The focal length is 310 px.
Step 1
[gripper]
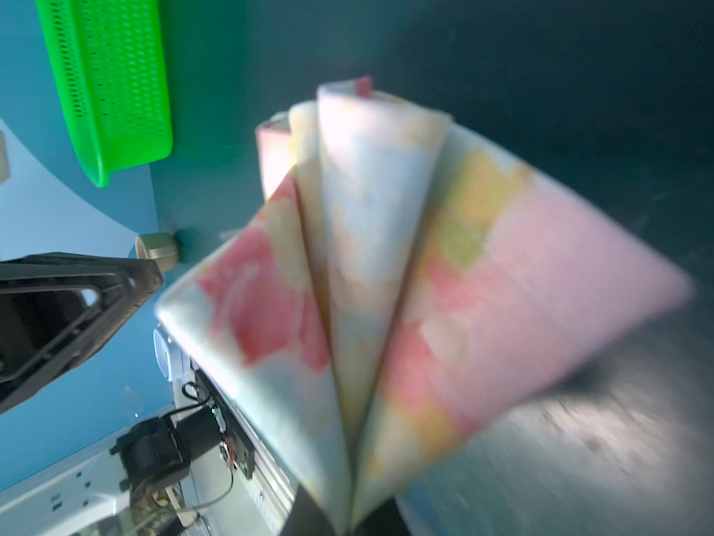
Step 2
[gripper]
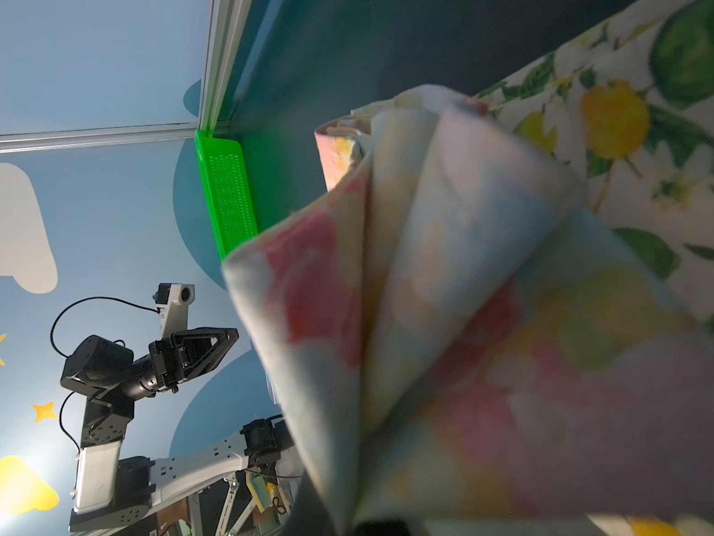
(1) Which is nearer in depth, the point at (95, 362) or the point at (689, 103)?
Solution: the point at (689, 103)
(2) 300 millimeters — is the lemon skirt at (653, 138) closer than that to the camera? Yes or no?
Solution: yes
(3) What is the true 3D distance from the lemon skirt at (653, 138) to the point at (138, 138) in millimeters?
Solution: approximately 978 millimeters
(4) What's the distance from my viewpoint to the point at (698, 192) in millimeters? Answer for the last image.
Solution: approximately 104 millimeters
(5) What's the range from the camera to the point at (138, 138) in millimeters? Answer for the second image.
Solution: approximately 754 millimeters
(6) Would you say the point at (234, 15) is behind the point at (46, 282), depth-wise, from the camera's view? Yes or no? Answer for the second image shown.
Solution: no
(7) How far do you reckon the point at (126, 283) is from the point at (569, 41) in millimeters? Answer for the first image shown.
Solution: approximately 219 millimeters
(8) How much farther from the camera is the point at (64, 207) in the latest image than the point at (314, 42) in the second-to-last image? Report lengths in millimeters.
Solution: 511 millimeters
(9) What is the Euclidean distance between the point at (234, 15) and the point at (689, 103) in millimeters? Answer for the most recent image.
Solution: approximately 355 millimeters
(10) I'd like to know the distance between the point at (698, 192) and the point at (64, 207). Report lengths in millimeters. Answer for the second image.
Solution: approximately 1050 millimeters
